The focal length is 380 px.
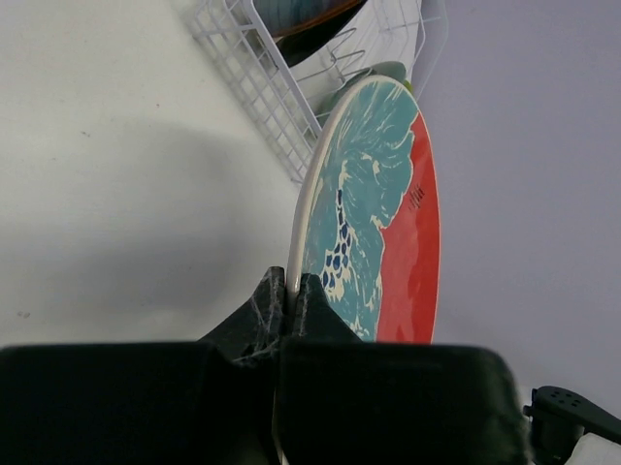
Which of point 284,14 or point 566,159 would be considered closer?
point 284,14

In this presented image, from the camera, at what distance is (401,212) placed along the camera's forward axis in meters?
0.26

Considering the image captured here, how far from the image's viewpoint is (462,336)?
2.754 feet

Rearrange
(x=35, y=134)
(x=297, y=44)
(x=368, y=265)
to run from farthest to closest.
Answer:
(x=297, y=44), (x=35, y=134), (x=368, y=265)

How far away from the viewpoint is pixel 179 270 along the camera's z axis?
0.43 meters

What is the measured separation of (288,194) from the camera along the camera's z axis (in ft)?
1.85

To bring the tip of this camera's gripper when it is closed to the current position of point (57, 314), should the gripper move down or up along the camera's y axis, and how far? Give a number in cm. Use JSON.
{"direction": "down", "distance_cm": 5.2}

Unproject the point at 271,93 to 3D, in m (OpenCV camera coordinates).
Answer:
(-0.052, -0.187, 0.498)

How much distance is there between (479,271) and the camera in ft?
2.66

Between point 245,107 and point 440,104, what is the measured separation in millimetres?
544

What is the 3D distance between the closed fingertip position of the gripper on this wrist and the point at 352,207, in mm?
78

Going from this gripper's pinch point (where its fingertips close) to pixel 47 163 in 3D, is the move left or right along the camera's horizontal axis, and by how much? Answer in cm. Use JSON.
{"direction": "left", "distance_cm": 20.9}

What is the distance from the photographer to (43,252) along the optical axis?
1.034ft

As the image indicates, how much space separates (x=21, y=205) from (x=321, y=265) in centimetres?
26.2

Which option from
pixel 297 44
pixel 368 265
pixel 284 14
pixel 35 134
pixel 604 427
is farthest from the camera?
pixel 604 427

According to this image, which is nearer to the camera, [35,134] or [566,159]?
[35,134]

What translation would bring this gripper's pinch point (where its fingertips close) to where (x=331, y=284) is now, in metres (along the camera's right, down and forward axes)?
(0.017, 0.008, 0.046)

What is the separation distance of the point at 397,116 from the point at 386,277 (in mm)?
102

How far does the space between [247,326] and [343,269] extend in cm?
12.3

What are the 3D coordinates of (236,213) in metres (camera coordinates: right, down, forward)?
(-0.094, -0.029, 0.484)

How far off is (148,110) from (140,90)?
2.0 cm

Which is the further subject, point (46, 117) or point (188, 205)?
point (188, 205)

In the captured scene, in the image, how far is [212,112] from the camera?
0.43 meters

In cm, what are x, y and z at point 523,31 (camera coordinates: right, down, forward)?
(42.1, -40.6, 74.5)

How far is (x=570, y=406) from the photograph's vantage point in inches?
18.56

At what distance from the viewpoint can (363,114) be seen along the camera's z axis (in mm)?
196

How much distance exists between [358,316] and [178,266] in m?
0.27
